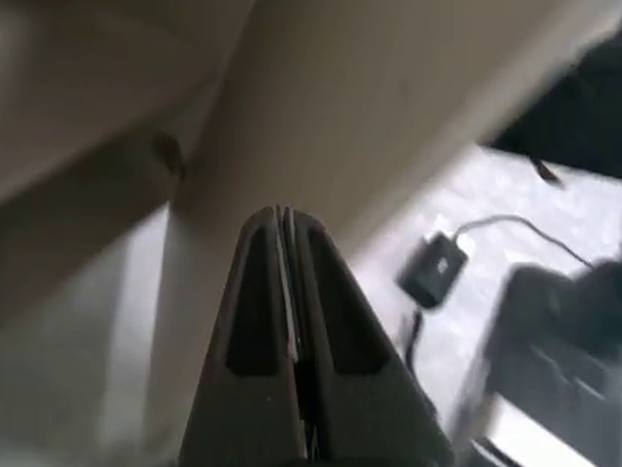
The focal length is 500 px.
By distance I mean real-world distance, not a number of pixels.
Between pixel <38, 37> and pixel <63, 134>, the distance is 13.1 cm.
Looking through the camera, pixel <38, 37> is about 47.1 cm away.
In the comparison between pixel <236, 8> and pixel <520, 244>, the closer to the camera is pixel <236, 8>.
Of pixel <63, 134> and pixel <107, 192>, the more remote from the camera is pixel <107, 192>.
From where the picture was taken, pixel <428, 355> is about 104.5 cm away.
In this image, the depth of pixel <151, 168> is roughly 73.9 cm.
